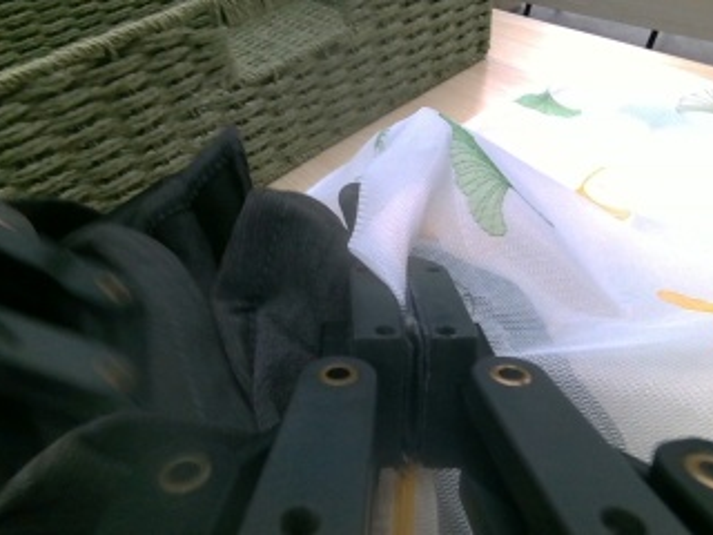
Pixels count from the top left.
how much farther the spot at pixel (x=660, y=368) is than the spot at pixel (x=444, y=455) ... 4.6 centimetres
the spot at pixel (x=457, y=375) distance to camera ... 7.9 centimetres
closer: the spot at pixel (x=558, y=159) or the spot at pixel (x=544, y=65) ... The spot at pixel (x=558, y=159)
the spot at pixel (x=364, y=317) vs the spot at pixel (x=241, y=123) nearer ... The spot at pixel (x=364, y=317)
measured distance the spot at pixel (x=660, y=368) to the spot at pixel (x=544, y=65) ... 33.2 centimetres
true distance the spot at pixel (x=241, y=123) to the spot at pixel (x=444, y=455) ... 25.6 centimetres
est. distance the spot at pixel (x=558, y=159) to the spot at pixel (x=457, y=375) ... 26.9 centimetres
